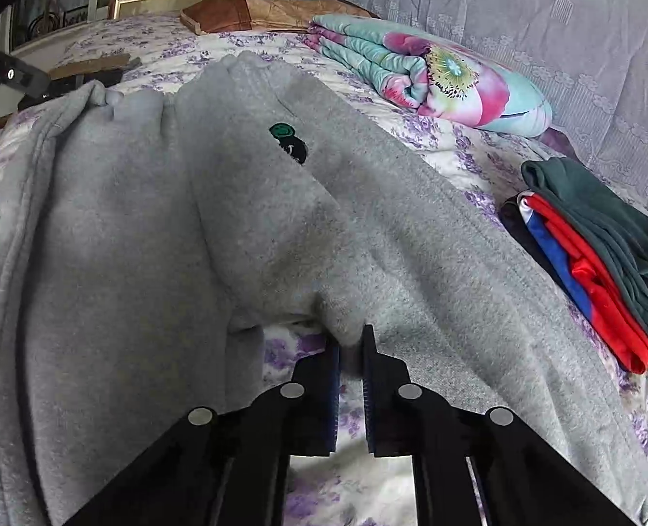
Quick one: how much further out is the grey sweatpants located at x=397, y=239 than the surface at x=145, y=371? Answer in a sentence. My estimate is 64 mm.
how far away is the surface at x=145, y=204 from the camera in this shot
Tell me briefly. Roughly 147 mm from the viewpoint.
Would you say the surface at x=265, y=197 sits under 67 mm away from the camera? No
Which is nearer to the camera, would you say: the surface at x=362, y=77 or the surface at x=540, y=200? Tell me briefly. The surface at x=540, y=200, I think.
